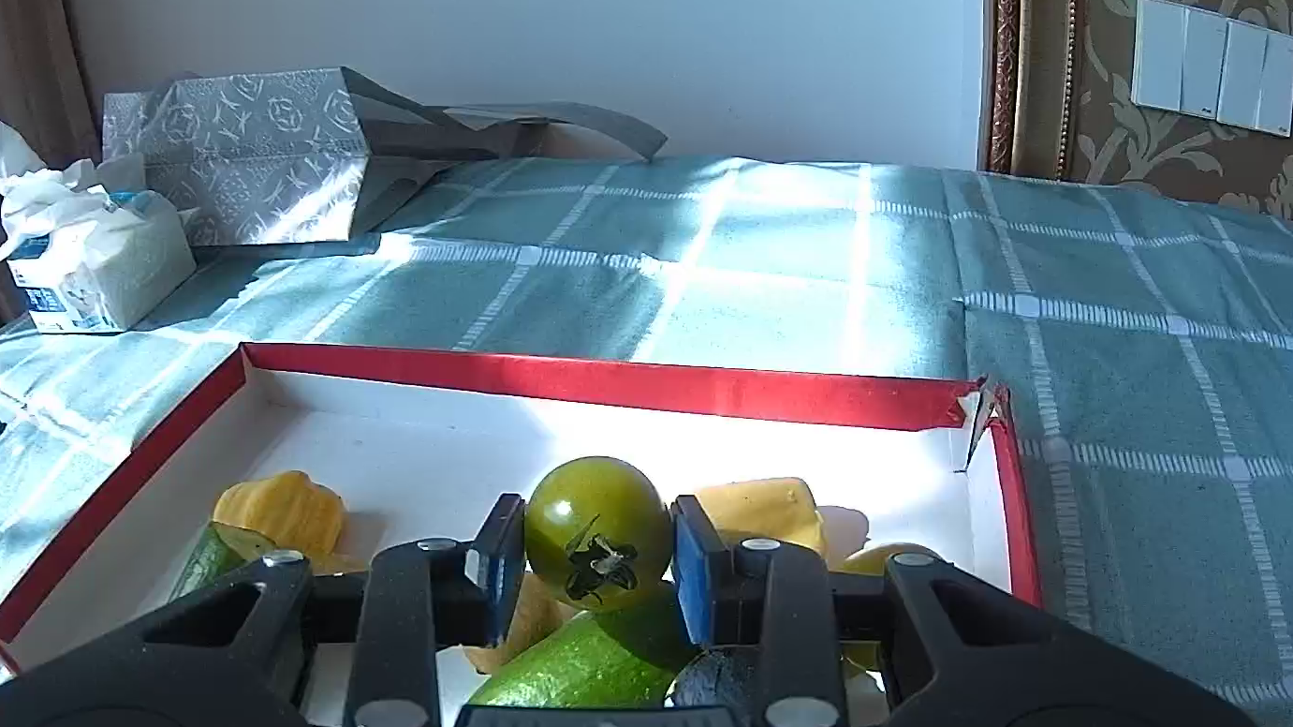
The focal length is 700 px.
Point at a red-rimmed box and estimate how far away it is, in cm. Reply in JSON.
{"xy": [418, 437], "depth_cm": 26.7}
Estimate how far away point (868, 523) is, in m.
0.206
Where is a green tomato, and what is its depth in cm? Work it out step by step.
Position in the image: (595, 516)
Edges: (579, 459), (616, 608)
Size in pixels = √((616 − 579)² + (608 − 459)²) = 154 px
Actual size ≈ 3.0 cm
Depth = focal length × actual size / size in pixels = 700 × 3.0 / 154 = 13.6 cm
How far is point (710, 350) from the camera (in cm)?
30.5
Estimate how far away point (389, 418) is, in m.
0.278
